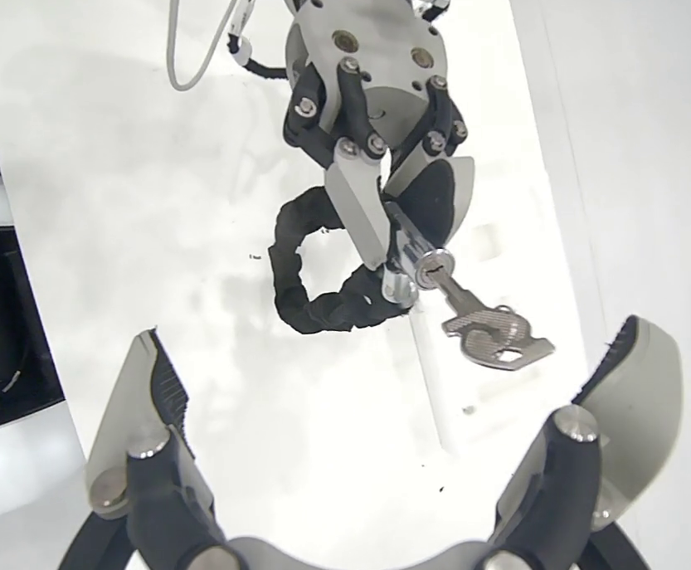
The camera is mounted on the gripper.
> I need the depth offset of pixel (633, 538) relative to pixel (411, 517), please.
~78.0 cm
> camera to pixel (27, 429) longer than camera to pixel (396, 306)?
yes
> How far is pixel (347, 136) from me, looking through this camera?
~17.9 cm
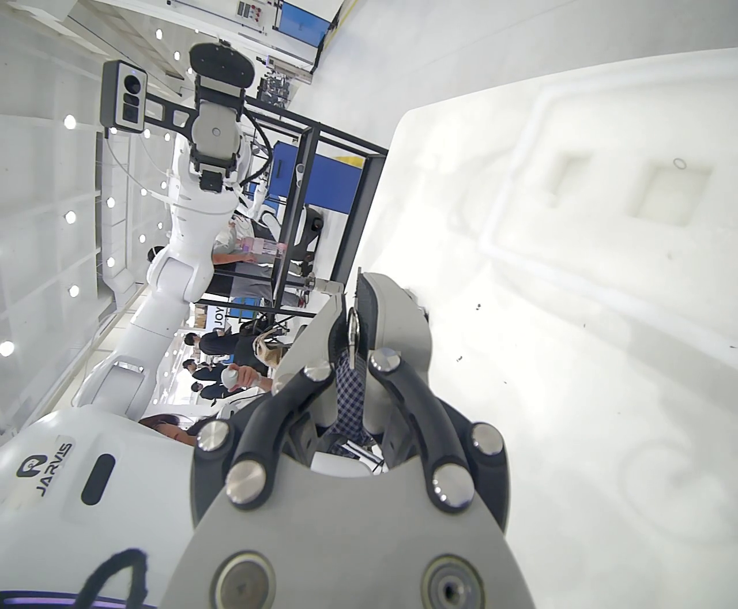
> I need the depth offset of pixel (460, 41) relative to pixel (470, 434), please.
~137.3 cm
> camera to pixel (81, 219) longer than camera to pixel (395, 378)?
yes
> How far is pixel (450, 230) from me, looking through this camera?
~47.0 cm
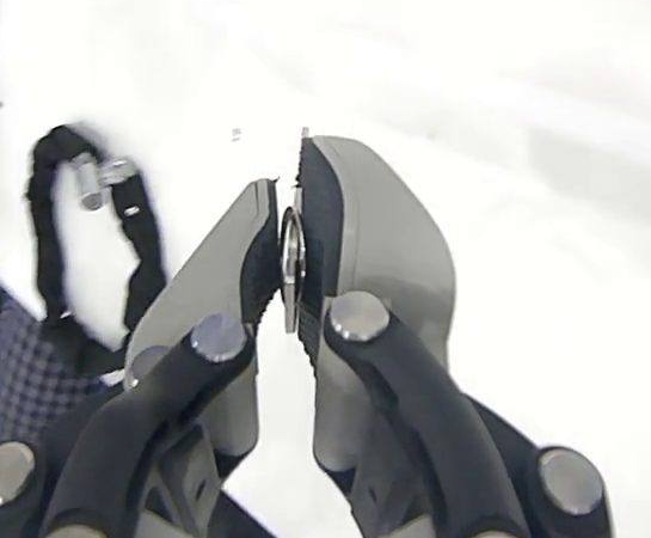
> I need the depth offset of pixel (296, 487) relative to pixel (302, 242), please.
~32.1 cm
> camera to pixel (393, 1) longer than camera to pixel (265, 71)?
no
> How far is pixel (415, 365) from me, looking through this camera?
~8.1 cm
